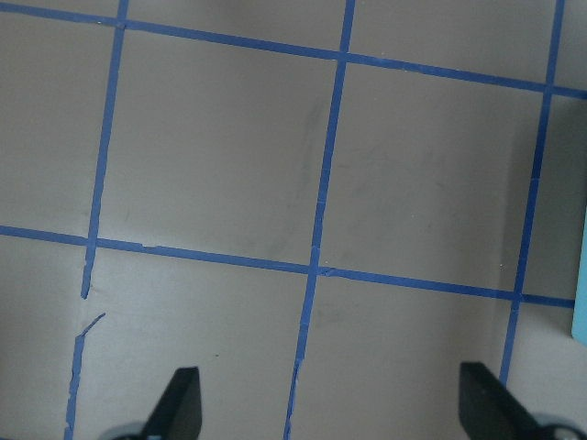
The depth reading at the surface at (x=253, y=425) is 19 inches.
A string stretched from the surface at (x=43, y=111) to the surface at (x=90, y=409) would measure 13 inches.
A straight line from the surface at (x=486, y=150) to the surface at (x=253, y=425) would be 16 inches long.
